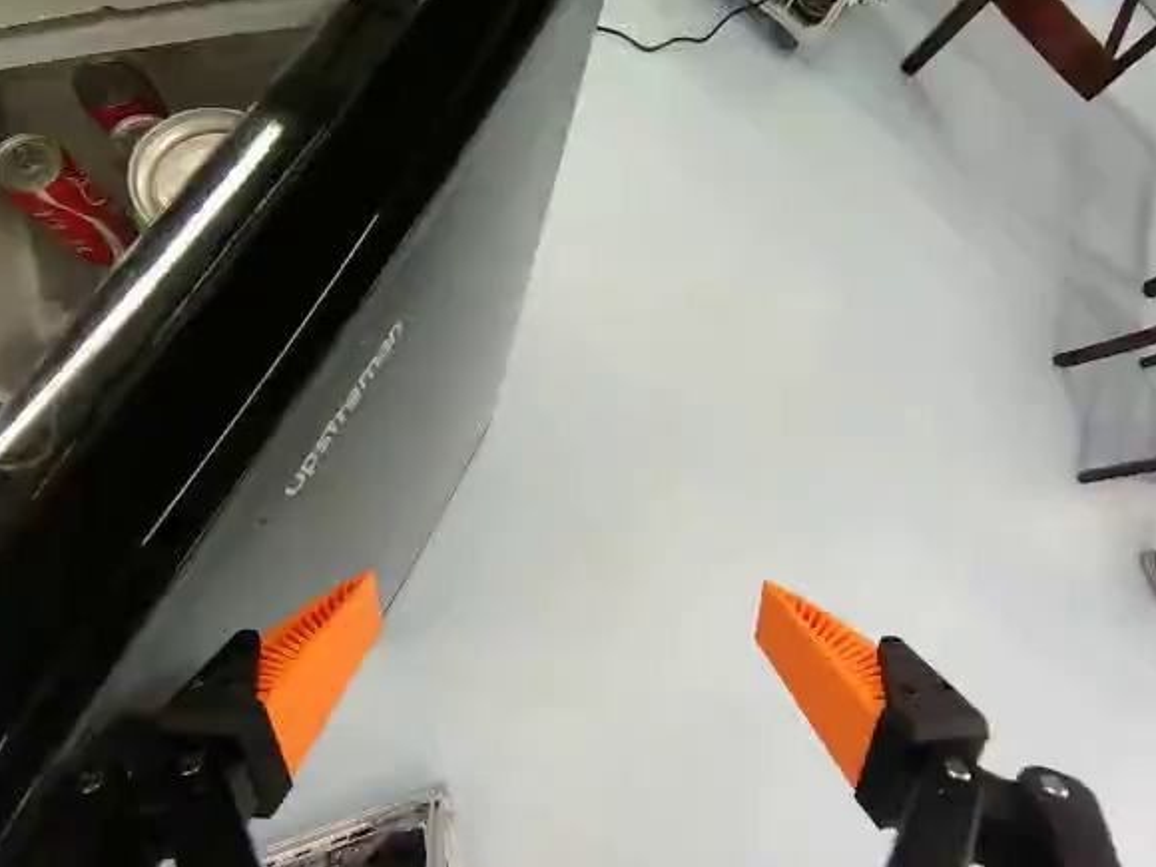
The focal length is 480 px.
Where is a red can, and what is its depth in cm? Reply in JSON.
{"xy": [68, 200], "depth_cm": 37.2}
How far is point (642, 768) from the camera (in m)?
0.881
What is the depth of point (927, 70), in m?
1.397
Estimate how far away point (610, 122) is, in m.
1.108
